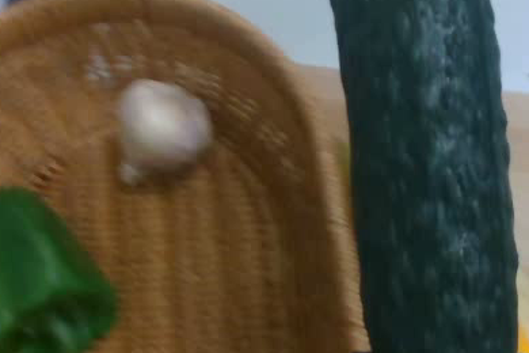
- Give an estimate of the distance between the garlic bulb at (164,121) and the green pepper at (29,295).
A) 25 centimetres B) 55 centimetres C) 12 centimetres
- C
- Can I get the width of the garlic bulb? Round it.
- 5 centimetres
